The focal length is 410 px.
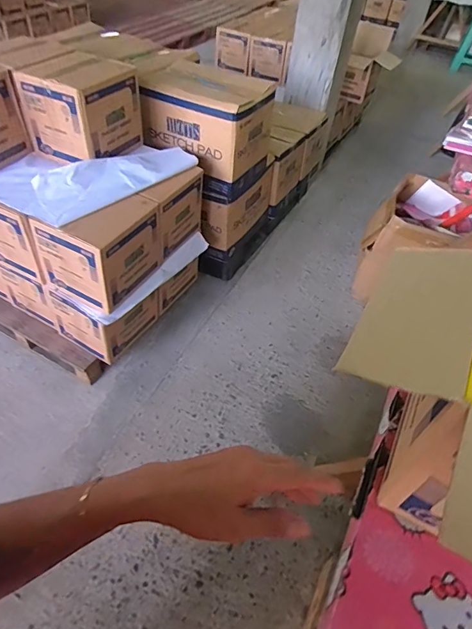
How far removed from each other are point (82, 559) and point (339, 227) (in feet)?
7.382

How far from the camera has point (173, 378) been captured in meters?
1.827

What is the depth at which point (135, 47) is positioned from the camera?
6.649 feet

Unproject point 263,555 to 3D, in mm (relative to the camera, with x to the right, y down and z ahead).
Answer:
(90, 796, 1419)

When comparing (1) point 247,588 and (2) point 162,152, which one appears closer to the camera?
(1) point 247,588

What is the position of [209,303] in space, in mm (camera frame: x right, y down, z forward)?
(-137, -60, 2128)

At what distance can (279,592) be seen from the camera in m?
1.360

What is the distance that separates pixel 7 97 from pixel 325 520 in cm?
187.7

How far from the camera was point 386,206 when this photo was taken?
6.836ft

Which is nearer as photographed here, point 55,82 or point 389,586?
point 389,586

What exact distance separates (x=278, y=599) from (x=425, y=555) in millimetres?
924

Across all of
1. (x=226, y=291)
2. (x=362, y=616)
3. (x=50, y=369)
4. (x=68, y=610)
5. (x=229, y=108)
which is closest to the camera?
(x=362, y=616)

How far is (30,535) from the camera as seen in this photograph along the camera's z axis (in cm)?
35.5

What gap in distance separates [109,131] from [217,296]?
966mm

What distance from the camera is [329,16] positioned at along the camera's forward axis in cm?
232.9

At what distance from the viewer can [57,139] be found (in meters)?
1.526

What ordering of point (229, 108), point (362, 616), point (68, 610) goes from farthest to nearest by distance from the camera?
point (229, 108)
point (68, 610)
point (362, 616)

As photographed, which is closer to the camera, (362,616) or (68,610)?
(362,616)

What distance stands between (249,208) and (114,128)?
2.621 feet

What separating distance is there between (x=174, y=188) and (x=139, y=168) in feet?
0.503

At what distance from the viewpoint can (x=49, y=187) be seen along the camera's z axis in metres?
1.387

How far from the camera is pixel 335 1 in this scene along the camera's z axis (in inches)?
90.49

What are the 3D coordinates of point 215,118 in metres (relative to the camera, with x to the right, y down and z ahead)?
(-0.085, -0.800, 1.645)
